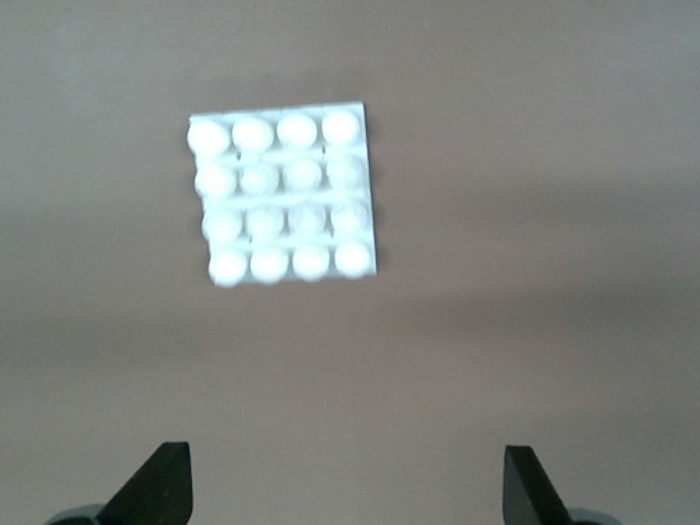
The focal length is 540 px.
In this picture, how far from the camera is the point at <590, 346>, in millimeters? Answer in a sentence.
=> The point at <590, 346> lies at roughly 434 millimeters from the camera.
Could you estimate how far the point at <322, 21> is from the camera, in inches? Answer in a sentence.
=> The distance from the camera to the point at <322, 21> is 15.1 inches.
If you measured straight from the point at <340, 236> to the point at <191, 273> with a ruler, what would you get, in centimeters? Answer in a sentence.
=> The 3D distance between the point at <340, 236> and the point at <191, 273> comes to 12.4 centimeters.
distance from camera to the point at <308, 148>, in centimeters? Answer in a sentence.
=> From the viewpoint of this photo, the point at <308, 148> is 40.1 centimeters away.
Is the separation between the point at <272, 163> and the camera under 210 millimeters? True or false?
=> false
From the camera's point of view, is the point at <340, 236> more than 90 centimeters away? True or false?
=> false
